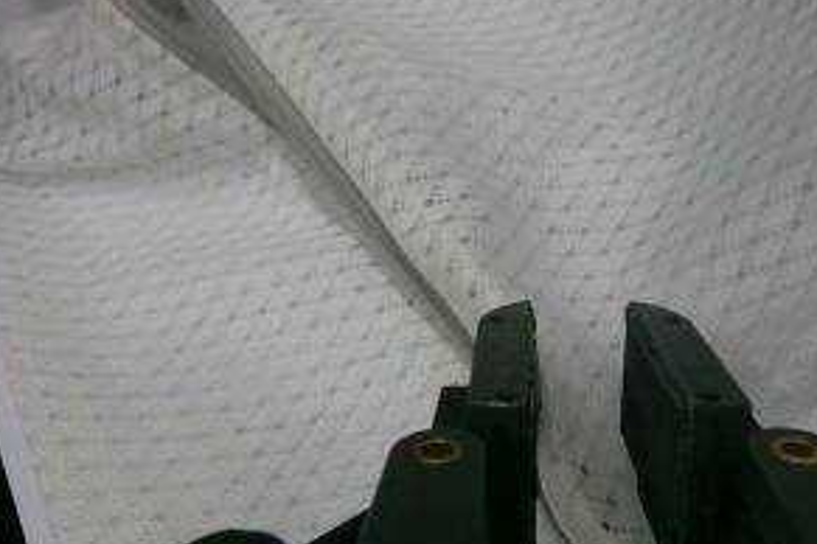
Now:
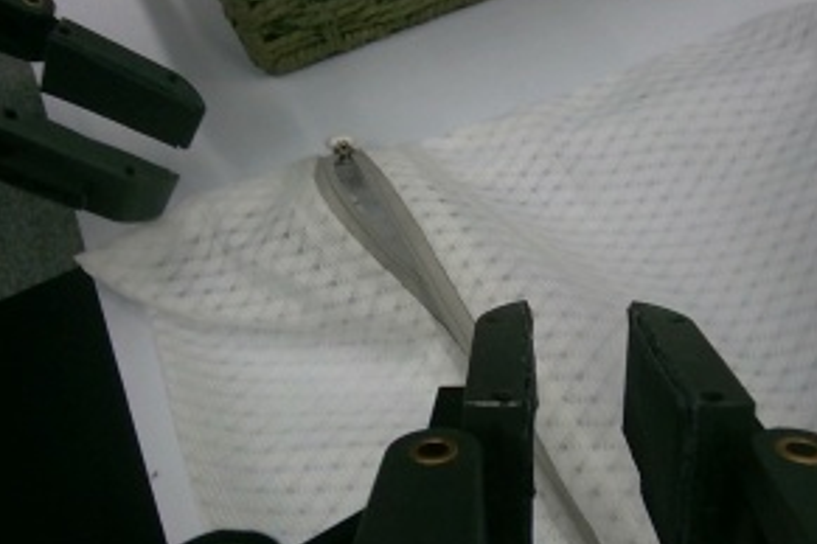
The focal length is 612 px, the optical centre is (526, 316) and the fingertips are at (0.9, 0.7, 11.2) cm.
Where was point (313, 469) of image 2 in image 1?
[155, 312]
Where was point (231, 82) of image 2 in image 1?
out of view
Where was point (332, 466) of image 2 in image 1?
[177, 306]
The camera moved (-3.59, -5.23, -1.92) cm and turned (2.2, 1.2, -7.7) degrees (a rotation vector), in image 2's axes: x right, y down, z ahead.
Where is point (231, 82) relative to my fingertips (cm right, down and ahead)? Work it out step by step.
Same point in image 1: out of view, so can't triangulate
Depth ≈ 24.1 cm
Right of the camera = (x - centre x) · depth / focal length = (231 - 526) · 24.1 / 612 = -11.6 cm
Down from the camera = (y - centre y) · depth / focal length = (82 - 316) · 24.1 / 612 = -9.2 cm
From the fingertips = (right, down, depth) - fingertips = (-11.6, -9.2, 24.1) - (0.9, 0.7, 11.2) = (-12.5, -9.9, 12.9) cm
Would the fingertips close on that exact spot? no
